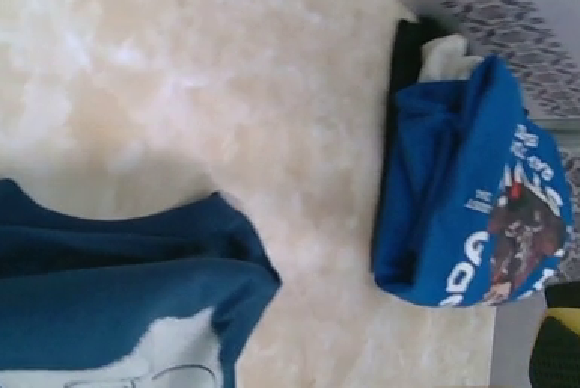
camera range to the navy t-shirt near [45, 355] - 9.3 inches
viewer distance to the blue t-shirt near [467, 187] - 19.2 inches
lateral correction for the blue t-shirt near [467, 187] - right
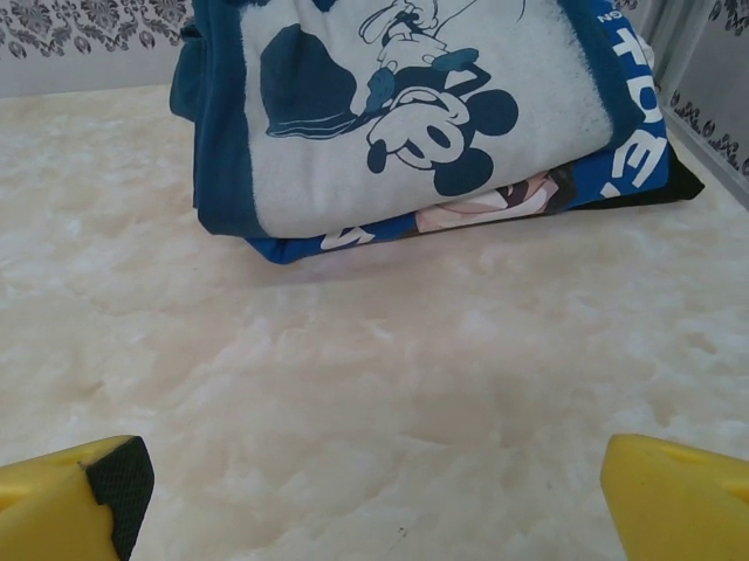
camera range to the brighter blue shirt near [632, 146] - 10.0 inches
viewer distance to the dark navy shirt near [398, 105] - 8.8 inches
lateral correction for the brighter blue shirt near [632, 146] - right
